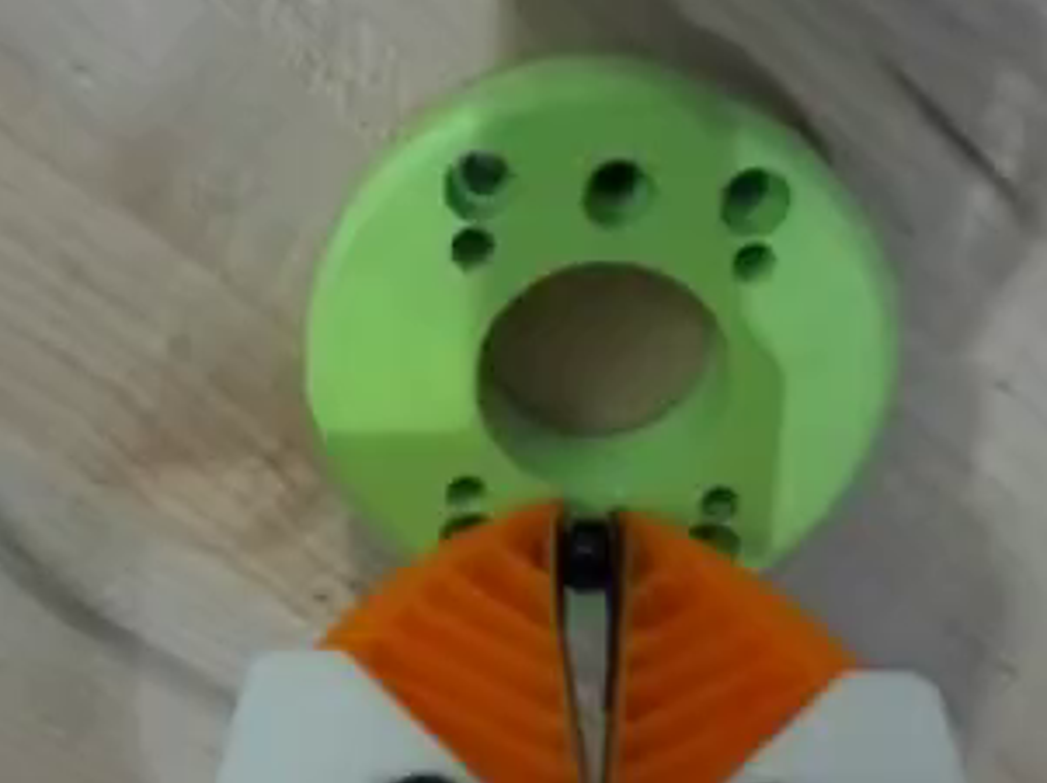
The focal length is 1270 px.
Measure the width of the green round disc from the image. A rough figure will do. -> 3 in
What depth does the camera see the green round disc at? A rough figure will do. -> 7 in
